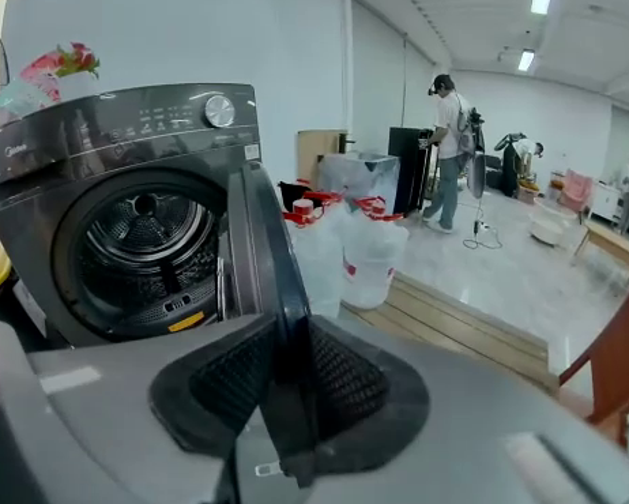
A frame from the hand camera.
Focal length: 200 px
delta depth the point at (146, 217) vs the point at (113, 192)? Answer in a sentence. With the point at (113, 192) set to zero depth, the point at (146, 217) sits at 42.3 centimeters.
Locate the drum and estimate the distance from the camera (cm). (142, 241), 69.0 centimeters
